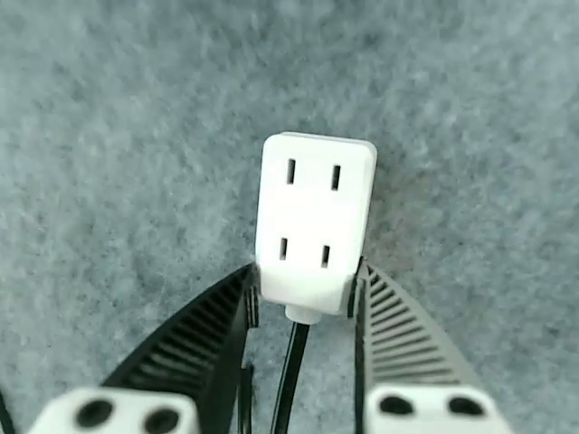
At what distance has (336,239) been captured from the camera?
0.386ft

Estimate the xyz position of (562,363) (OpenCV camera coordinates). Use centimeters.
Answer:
(8.7, 4.7, 13.1)

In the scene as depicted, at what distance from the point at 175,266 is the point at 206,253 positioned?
0.015 metres

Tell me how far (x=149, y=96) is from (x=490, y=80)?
0.365 ft

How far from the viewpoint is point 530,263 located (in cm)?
12.7

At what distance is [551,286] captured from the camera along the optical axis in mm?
126

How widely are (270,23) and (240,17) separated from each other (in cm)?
1.0

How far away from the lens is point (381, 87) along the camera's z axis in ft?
0.414

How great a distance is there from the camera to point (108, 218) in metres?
0.161

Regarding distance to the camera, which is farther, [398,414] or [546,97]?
[546,97]

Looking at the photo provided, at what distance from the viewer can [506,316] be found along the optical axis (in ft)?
0.432

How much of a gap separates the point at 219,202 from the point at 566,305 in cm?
11.8

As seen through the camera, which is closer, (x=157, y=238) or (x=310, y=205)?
(x=310, y=205)

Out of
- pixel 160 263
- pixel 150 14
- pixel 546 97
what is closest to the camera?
pixel 546 97

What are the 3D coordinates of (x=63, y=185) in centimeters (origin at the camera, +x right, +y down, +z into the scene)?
(-8.9, -1.3, 16.3)

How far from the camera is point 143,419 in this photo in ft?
0.230

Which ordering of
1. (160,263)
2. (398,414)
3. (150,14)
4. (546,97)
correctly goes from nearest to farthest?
(398,414) < (546,97) < (150,14) < (160,263)

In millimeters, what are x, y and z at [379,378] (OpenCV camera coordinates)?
(18, 32, 82)

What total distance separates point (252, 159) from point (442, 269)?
0.240ft

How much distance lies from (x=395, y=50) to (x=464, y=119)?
0.029m

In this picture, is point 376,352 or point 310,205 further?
point 310,205

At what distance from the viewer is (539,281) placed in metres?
0.127

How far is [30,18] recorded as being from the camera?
0.495 ft
